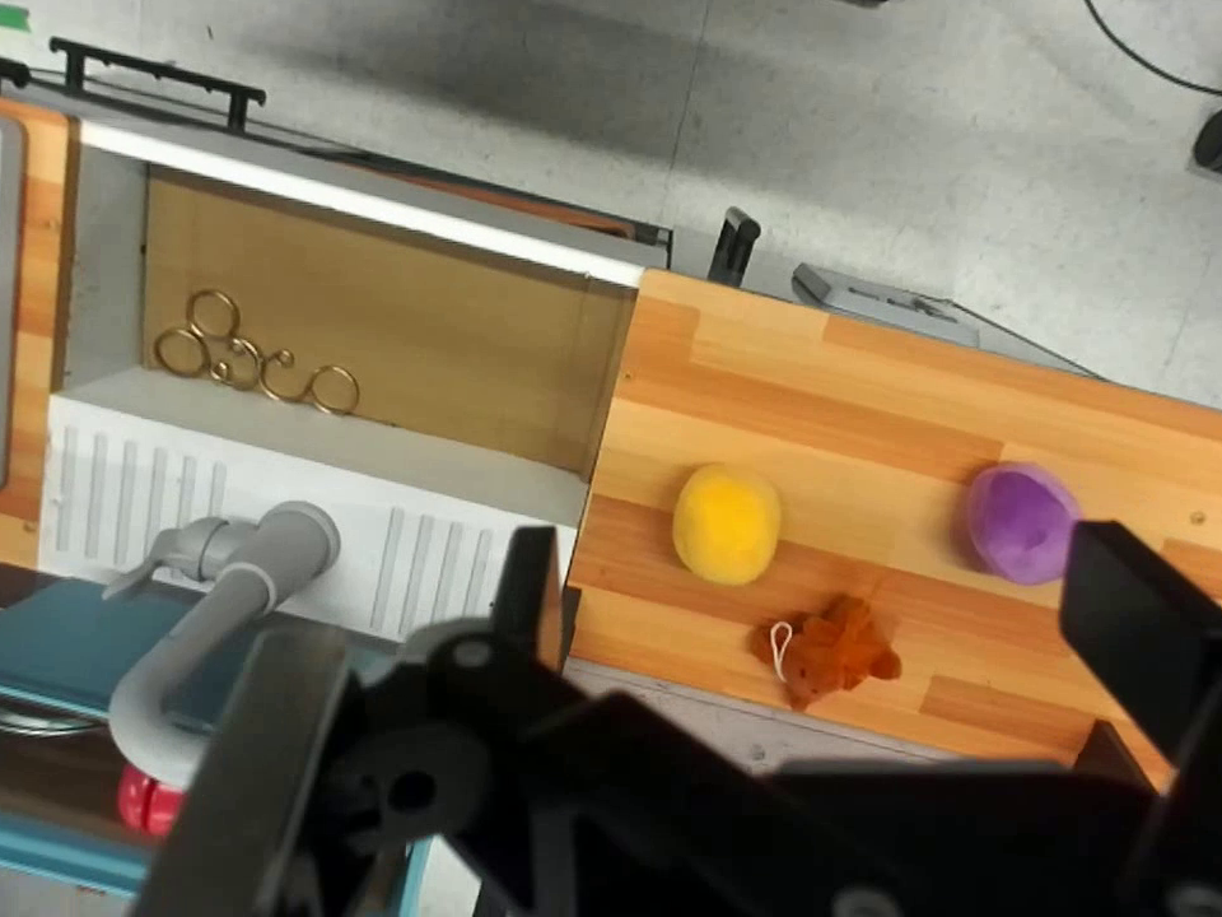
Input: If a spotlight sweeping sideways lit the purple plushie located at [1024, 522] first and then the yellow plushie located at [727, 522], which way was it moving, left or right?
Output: left
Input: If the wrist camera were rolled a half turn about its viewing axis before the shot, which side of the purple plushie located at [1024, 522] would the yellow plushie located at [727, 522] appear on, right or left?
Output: right
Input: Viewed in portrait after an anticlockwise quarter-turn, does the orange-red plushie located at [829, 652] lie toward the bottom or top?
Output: top
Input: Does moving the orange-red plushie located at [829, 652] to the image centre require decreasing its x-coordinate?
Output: yes
